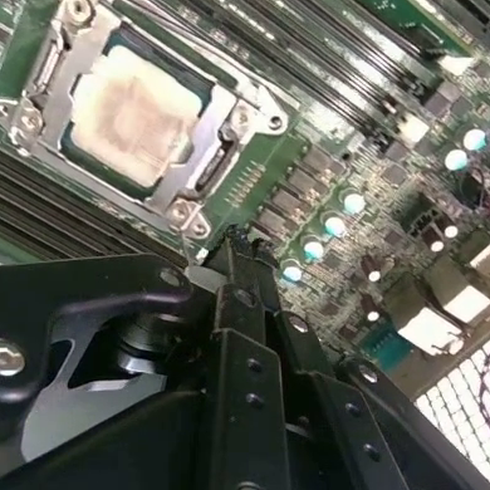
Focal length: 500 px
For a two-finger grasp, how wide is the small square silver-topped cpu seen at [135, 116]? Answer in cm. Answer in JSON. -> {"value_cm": 4.8}
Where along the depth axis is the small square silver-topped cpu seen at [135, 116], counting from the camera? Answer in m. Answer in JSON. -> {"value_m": 0.190}
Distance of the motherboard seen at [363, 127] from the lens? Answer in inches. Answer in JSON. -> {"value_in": 7.5}
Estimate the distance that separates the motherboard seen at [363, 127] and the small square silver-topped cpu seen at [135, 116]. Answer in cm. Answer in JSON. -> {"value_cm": 8.8}
